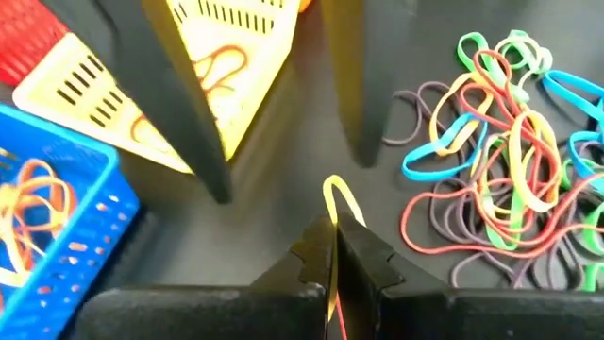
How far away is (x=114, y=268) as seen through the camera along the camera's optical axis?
0.182 meters

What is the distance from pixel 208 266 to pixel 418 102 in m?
0.184

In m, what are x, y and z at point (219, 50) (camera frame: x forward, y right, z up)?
(0.240, -0.067, 0.097)

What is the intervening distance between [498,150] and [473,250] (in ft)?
0.225

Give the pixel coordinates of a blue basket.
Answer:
[58,219]

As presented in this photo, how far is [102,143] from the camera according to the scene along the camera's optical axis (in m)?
0.150

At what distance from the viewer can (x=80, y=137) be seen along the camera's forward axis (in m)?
0.150

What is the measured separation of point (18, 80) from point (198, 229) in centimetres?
18.5

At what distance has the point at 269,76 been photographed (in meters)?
0.211

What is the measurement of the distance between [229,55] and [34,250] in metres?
0.179

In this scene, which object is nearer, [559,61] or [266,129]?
[266,129]

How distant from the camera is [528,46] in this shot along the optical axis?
241 millimetres

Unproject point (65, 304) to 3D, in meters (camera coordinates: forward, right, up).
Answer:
(0.156, -0.124, -0.068)

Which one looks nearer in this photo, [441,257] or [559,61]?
[441,257]

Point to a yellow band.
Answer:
(337, 204)

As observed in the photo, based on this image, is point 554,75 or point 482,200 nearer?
point 482,200

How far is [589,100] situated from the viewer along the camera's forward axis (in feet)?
0.751

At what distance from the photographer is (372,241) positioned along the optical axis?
0.265ft

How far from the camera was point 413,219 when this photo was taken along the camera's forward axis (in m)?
0.195
